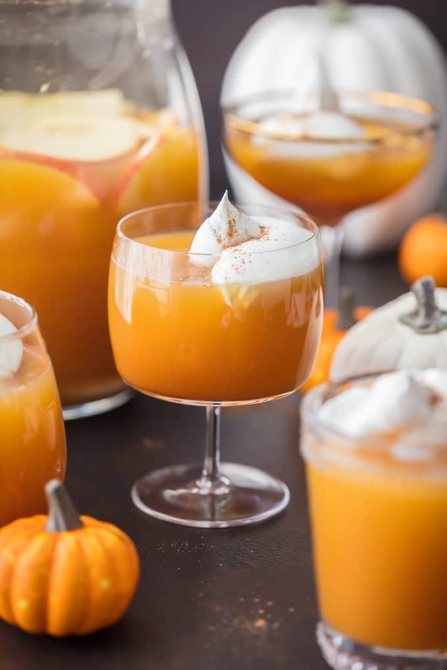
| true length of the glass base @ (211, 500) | 0.064 metres. |
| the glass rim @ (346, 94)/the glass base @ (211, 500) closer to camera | The glass base. |
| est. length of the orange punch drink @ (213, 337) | 0.128 metres. |
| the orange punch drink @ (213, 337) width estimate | 0.080 metres. |
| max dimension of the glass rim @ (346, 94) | 0.108 metres. |
